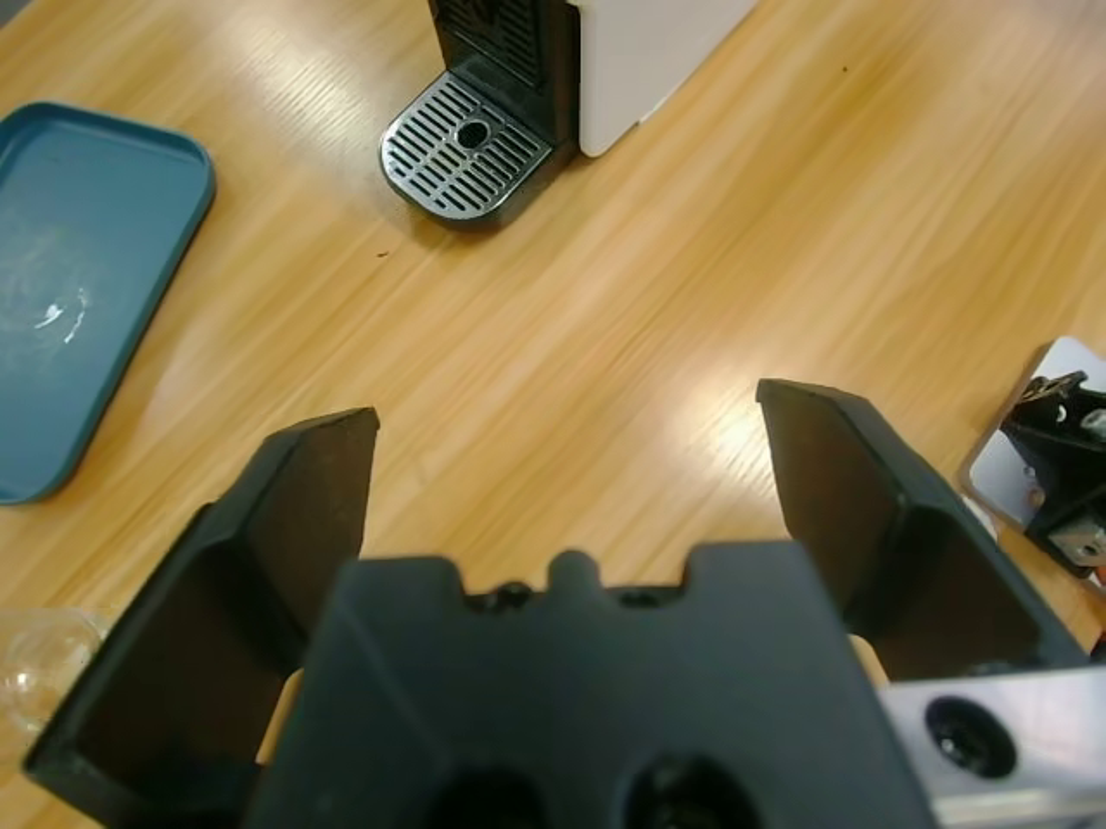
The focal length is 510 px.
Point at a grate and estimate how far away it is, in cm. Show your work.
Location: (455, 154)
Opposite edges: (418, 204), (495, 108)
Size in pixels = √((495 − 418)² + (204 − 108)²) = 123 px
Real size ≈ 7.3 cm
Depth = focal length × real size / size in pixels = 510 × 7.3 / 123 = 30.3 cm
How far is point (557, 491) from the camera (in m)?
0.279
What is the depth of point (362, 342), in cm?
29.6
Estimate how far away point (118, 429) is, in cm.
28.7
